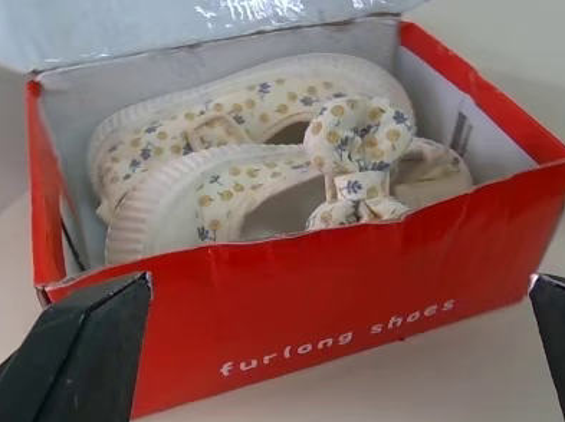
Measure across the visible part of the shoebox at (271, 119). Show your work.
Physical span ≈ 20.1 cm
Edge pixels: (30, 173), (478, 74)
Apparent span = √((478 - 30)² + (173 - 74)²) = 459 px
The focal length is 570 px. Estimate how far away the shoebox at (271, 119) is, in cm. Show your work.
Distance from the camera = focal length · physical span / apparent span = 570 · 20.1 / 459 = 25.0 cm
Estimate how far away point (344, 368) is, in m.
0.22
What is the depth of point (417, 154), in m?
0.24
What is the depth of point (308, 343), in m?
0.21
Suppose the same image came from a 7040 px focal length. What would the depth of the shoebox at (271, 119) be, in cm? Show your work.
Distance from the camera = focal length · physical span / apparent span = 7040 · 20.1 / 459 = 308.3 cm
